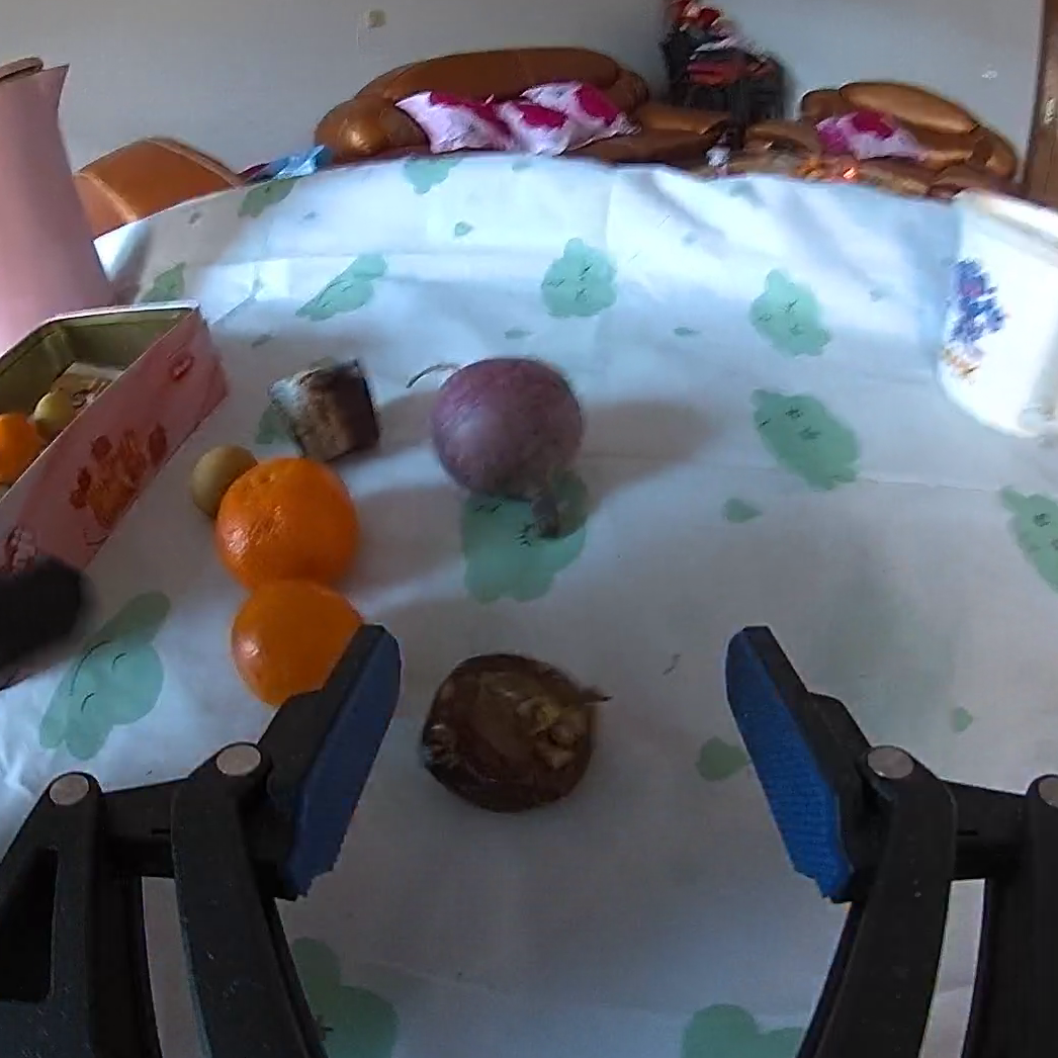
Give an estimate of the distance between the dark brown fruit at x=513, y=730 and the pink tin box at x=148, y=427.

0.213 m

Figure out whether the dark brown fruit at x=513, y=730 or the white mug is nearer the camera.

the dark brown fruit

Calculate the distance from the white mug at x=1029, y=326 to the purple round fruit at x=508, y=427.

0.226 m

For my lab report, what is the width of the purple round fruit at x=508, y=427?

0.051 m

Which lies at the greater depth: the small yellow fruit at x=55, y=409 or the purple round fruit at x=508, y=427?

the small yellow fruit

